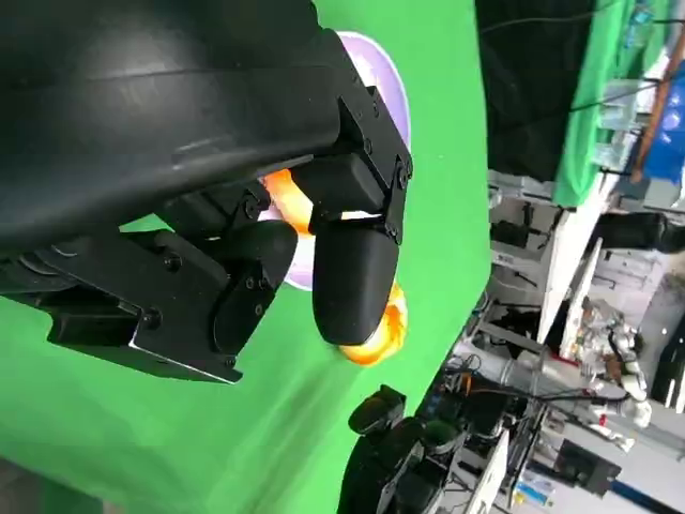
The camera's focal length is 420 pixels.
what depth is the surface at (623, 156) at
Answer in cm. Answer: It's about 89.1 centimeters away.
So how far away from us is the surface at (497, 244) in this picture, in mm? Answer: I'd estimate 1387 millimeters.
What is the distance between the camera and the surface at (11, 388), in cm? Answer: 20.4 centimeters.
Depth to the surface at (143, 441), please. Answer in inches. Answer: I'd say 10.8 inches.
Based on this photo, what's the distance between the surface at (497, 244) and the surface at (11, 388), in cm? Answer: Looks like 135.6 centimeters.
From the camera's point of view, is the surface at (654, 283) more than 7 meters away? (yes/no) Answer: No.
